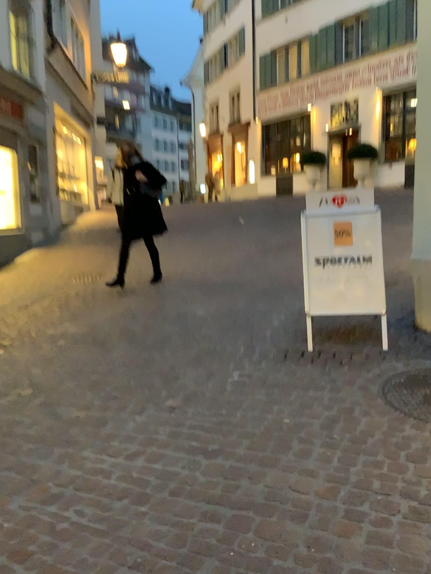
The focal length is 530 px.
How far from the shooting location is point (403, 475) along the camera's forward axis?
84.4 inches

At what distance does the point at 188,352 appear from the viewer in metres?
3.80

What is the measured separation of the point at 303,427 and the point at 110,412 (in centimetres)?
107

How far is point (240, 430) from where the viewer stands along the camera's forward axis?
2621 mm

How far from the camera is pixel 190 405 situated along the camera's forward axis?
2968 millimetres

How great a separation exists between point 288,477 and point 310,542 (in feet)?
1.27

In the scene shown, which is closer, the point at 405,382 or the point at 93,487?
the point at 93,487

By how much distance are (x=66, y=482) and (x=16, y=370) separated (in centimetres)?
165

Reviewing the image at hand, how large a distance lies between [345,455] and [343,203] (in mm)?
1938

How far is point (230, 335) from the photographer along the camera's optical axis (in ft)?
13.5

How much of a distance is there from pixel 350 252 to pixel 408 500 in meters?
1.98

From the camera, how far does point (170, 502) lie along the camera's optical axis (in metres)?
2.10

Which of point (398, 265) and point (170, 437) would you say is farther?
point (398, 265)

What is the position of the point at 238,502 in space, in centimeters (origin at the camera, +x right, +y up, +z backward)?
(9, -82, -205)

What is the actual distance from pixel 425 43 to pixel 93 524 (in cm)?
354

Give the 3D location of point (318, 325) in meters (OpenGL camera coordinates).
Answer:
(0.76, -0.28, -3.90)

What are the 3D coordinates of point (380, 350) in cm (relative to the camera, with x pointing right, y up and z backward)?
(110, -42, -352)

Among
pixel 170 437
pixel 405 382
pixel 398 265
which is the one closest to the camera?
pixel 170 437

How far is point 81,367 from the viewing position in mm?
3696

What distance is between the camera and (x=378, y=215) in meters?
3.70

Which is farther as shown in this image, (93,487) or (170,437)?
(170,437)

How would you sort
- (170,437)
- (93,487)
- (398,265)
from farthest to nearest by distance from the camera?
(398,265) > (170,437) > (93,487)

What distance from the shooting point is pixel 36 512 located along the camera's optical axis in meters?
2.13
